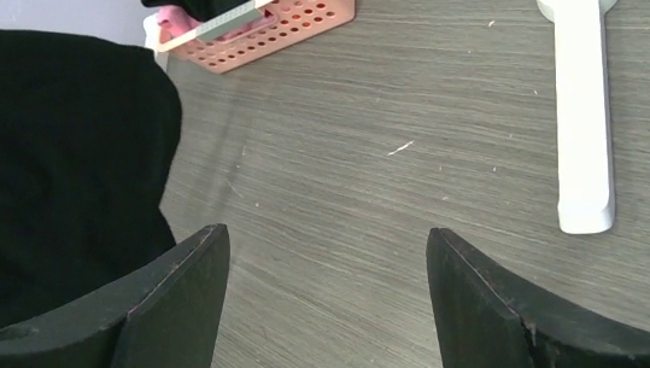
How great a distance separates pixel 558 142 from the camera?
1.100 ft

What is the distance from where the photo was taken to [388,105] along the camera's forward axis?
1.487 feet

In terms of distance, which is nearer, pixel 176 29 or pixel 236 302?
pixel 236 302

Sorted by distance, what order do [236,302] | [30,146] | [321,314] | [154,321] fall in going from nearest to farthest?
1. [154,321]
2. [30,146]
3. [321,314]
4. [236,302]

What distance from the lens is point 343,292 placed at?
42.6 centimetres

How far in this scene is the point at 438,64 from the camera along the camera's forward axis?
1.426 feet

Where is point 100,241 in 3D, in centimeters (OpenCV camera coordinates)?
(-16.8, 4.3, 39.5)

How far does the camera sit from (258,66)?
0.574 m

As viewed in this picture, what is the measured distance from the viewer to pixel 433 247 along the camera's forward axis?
142mm

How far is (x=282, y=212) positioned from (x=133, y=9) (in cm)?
44.2

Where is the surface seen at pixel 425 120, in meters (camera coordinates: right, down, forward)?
(0.083, -0.053, 0.427)

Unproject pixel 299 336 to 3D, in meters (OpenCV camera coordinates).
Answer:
(-0.021, 0.127, 0.439)

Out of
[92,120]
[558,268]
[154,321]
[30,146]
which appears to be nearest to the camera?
[154,321]

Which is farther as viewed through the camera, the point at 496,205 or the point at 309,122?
the point at 309,122

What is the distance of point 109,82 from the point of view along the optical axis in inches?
15.46

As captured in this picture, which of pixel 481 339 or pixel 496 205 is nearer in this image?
pixel 481 339

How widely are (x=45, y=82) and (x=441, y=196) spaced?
0.296 m

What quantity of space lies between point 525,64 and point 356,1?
0.643 ft

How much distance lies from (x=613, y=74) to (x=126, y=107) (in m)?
0.354

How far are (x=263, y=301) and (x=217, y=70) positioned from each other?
0.278 meters

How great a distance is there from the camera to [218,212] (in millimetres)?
545

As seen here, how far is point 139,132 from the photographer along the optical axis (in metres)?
0.412

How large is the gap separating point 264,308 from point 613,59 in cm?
34.1
